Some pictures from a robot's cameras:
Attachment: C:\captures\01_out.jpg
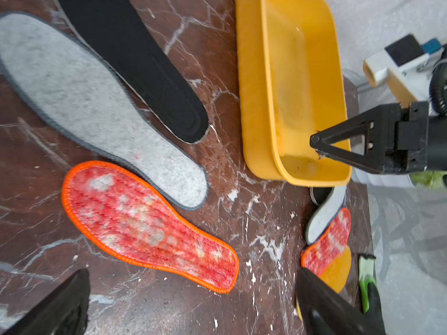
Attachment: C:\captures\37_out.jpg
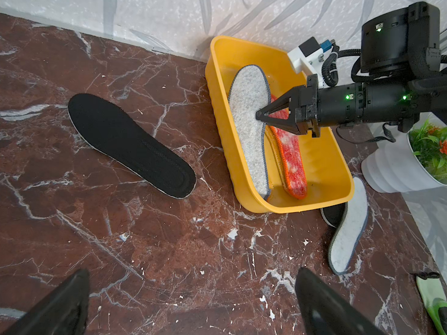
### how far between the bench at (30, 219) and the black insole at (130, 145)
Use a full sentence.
The black insole at (130, 145) lies at a distance from the bench at (30, 219) of about 0.156 m.

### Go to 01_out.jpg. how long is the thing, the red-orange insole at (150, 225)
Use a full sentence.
Physically, the red-orange insole at (150, 225) is about 0.229 m in length.

